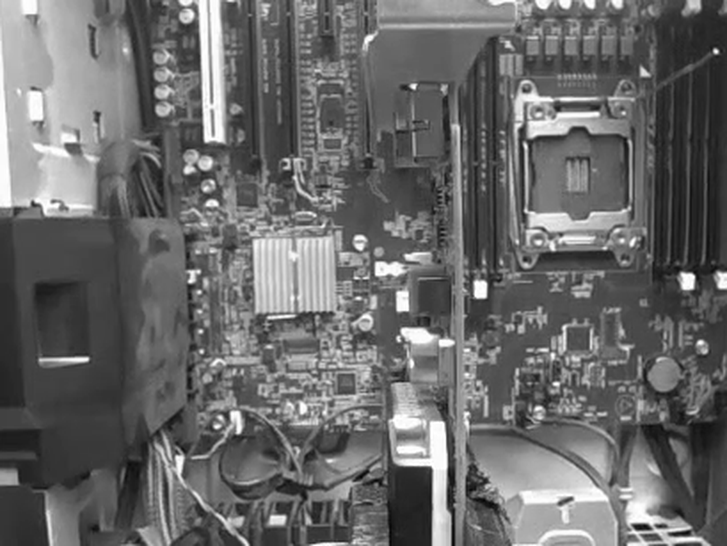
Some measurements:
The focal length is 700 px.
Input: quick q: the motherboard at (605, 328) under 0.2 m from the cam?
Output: Nope.
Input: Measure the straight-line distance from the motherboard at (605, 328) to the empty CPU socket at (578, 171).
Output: Approx. 0.090 m.
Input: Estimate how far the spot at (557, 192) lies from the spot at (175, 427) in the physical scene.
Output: Approx. 0.240 m.
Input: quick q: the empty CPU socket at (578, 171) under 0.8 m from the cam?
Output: Yep.
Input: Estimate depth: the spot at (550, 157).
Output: Approx. 0.383 m.
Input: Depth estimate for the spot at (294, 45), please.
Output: Approx. 0.378 m.
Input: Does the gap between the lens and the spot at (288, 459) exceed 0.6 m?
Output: Nope.
